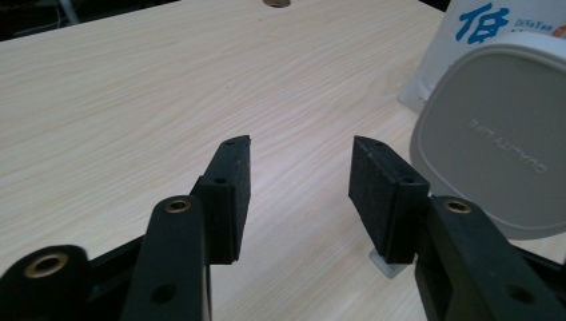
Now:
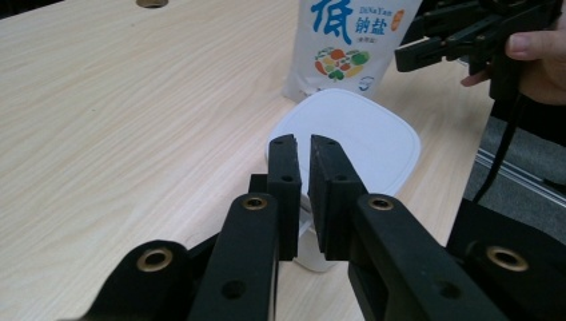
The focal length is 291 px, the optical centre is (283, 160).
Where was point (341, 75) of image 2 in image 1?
hidden
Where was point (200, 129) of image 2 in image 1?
[320, 119]
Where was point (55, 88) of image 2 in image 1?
[198, 65]
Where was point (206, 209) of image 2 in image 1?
[324, 191]
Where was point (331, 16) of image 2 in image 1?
[481, 26]
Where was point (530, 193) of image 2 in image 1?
out of view
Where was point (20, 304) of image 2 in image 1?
hidden
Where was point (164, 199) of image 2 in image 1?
[287, 175]
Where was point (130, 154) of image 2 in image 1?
[258, 130]
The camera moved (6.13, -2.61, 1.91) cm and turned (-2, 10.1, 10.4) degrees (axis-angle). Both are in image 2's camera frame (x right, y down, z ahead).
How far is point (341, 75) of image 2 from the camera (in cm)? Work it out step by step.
Match in image 1: hidden, so can't triangulate
Estimated depth ≈ 30.2 cm
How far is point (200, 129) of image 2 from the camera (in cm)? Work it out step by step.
Match in image 1: (320, 119)
Lens distortion: small
Corrected for the turn = (320, 119) rotated by (2, -10.1, -10.4) degrees = (260, 107)
Shift in x = 260 - 200 = 60 px
Pixels from centre = 260 - 283 = -23 px
Depth = (focal length × move right - pixels from centre × move ahead) / shift = (291 × 6.13 - (-23) × 1.91) / 60 = (1783.83 - (-43.93)) / 60 = 1827.76 / 60 = 30.5 cm
